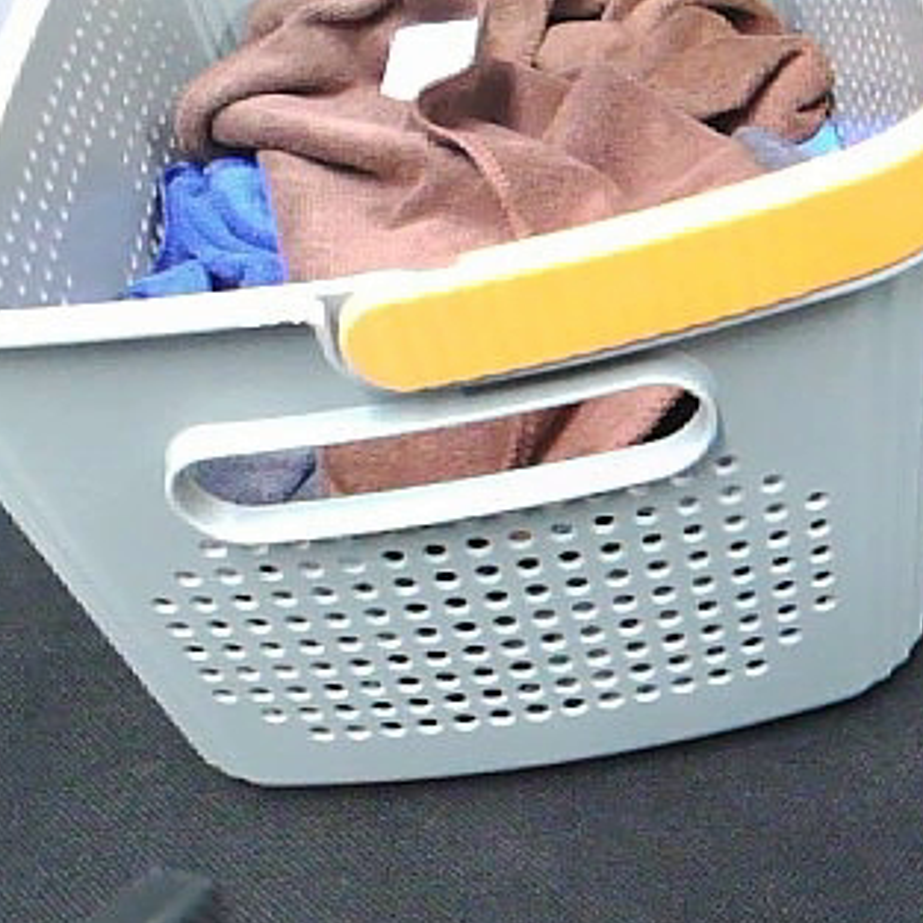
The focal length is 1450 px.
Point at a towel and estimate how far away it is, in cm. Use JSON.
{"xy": [608, 89], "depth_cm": 51.4}
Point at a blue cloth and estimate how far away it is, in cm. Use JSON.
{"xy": [219, 228], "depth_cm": 49.7}
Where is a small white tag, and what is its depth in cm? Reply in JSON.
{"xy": [432, 51], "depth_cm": 48.9}
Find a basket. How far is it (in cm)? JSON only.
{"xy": [718, 576], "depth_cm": 36.5}
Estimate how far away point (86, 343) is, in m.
0.288
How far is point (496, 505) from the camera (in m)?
0.329
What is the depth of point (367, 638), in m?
0.371
